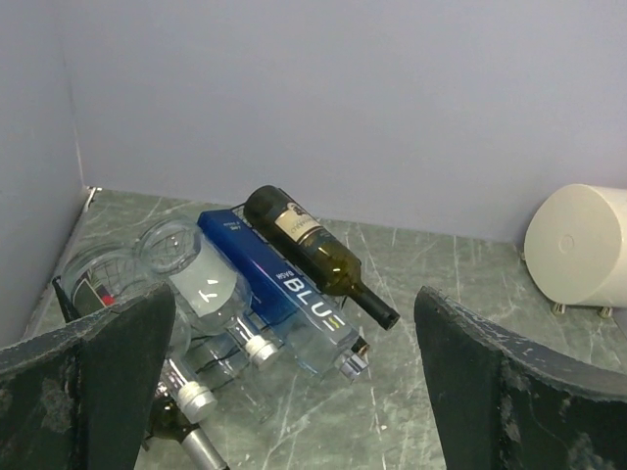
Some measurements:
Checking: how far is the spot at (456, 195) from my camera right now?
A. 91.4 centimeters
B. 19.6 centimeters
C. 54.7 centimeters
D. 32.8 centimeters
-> A. 91.4 centimeters
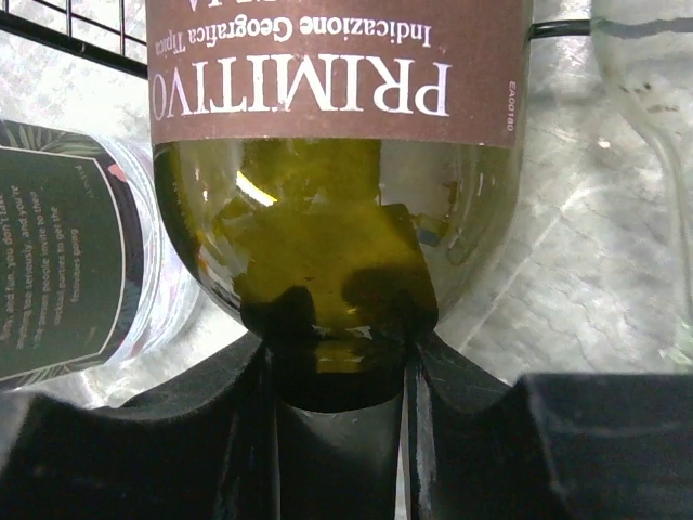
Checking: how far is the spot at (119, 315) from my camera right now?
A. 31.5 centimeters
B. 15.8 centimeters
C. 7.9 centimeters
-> B. 15.8 centimeters
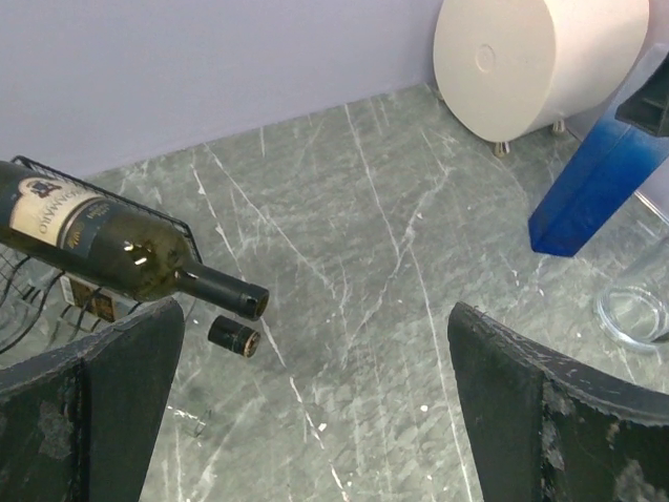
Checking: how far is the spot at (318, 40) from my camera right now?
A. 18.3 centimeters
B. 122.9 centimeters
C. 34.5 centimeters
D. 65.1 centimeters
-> D. 65.1 centimeters
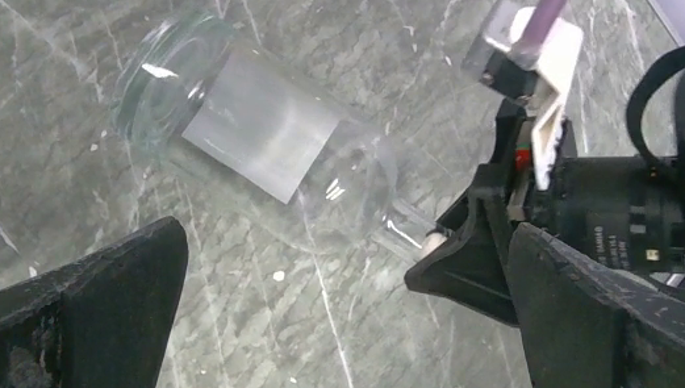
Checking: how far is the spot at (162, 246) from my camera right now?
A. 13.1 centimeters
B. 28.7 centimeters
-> A. 13.1 centimeters
